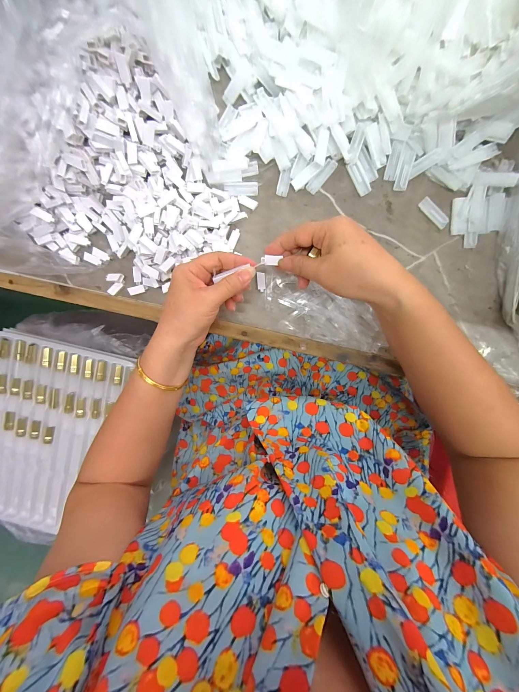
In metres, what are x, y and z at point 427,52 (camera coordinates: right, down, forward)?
(0.165, -0.290, 0.257)

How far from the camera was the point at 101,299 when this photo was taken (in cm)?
32.7

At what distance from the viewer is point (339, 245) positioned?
225 millimetres

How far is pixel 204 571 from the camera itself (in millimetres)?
162

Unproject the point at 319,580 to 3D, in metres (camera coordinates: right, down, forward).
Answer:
(0.038, 0.147, 0.164)

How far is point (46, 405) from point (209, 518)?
20.89 inches

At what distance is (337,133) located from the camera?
0.975 feet

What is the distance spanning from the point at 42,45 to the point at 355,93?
32.1 centimetres

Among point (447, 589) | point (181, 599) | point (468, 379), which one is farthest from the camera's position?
point (468, 379)

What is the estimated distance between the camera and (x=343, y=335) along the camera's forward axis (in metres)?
0.335

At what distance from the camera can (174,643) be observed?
0.136 metres

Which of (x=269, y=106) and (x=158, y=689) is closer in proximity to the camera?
(x=158, y=689)

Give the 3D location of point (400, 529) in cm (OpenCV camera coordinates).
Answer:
(10.8, 14.1, 19.9)

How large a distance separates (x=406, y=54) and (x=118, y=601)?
0.525 metres

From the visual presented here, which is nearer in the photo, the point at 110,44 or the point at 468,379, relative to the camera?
the point at 468,379

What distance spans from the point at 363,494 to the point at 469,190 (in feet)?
1.179

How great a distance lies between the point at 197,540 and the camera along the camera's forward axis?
0.179m

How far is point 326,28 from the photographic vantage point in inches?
10.75

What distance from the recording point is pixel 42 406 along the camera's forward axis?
538 millimetres

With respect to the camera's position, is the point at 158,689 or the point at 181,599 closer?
the point at 158,689

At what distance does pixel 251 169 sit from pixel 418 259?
235 millimetres

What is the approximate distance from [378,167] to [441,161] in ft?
0.226

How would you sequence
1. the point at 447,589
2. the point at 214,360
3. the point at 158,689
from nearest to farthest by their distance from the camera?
the point at 158,689, the point at 447,589, the point at 214,360
